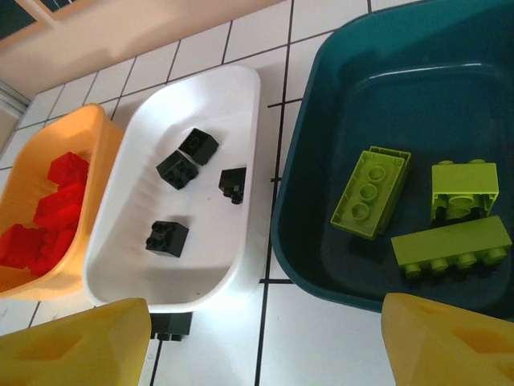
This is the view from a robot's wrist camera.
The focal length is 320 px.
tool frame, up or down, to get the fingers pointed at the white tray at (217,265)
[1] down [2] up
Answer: [1]
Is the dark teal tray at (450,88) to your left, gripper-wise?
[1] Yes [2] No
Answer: [2]
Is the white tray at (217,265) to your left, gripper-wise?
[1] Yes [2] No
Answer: [1]
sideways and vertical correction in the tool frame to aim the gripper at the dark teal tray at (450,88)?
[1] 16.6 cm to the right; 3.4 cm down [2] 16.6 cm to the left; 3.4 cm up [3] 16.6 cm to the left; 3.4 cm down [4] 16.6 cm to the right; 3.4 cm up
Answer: [4]
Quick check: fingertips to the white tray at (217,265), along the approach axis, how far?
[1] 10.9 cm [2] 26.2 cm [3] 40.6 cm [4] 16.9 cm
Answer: [4]
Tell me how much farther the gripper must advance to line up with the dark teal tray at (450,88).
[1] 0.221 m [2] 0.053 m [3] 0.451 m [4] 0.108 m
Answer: [1]
